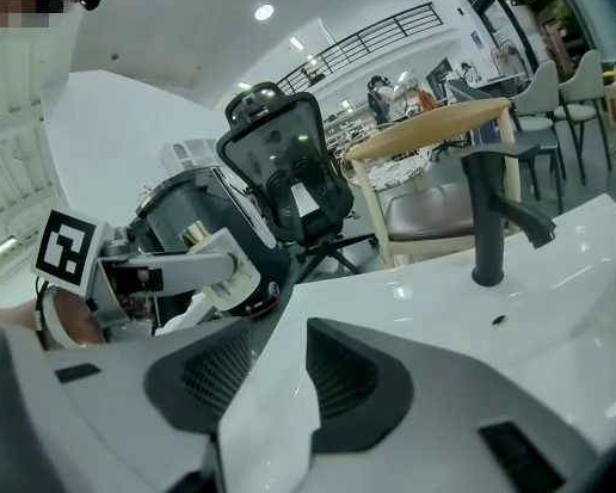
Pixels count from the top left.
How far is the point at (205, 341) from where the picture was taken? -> 7.2 centimeters
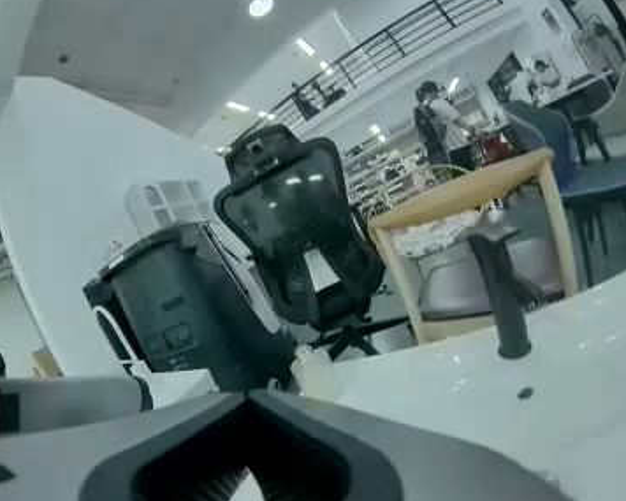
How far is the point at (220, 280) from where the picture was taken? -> 123.9 centimeters
